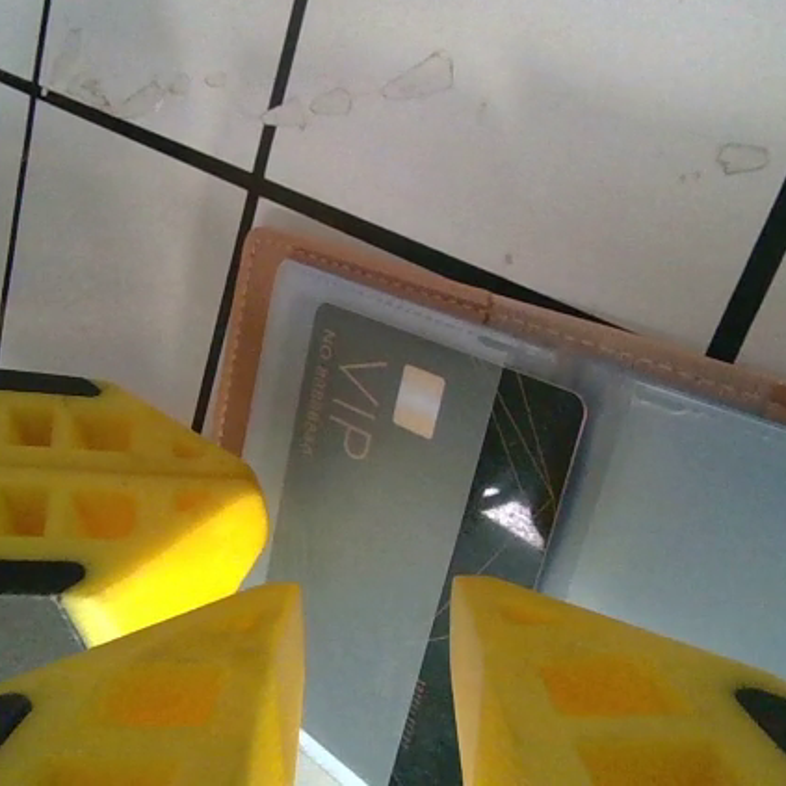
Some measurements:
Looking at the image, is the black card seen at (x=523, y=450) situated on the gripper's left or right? Right, as far as I can tell.
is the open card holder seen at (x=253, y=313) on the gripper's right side No.
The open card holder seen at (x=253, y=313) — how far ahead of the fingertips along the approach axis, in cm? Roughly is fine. Close to 7 cm.
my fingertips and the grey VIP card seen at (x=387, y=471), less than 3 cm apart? No.
